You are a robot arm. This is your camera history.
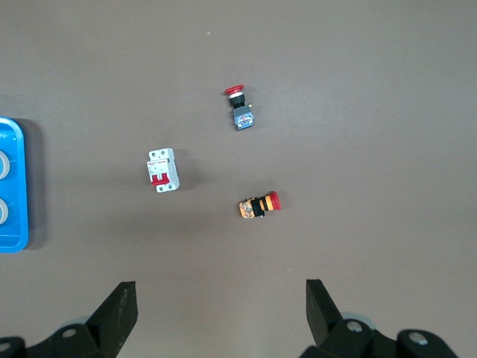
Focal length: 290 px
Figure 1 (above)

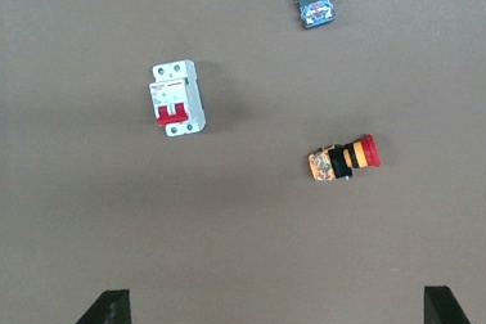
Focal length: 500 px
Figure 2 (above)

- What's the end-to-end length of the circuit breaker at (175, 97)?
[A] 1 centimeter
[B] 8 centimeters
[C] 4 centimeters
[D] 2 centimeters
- B
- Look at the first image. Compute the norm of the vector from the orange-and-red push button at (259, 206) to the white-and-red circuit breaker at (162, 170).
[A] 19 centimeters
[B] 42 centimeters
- A
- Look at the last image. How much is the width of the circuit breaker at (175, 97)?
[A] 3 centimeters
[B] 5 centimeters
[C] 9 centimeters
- B
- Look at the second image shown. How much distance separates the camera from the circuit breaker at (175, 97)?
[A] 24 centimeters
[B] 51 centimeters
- B
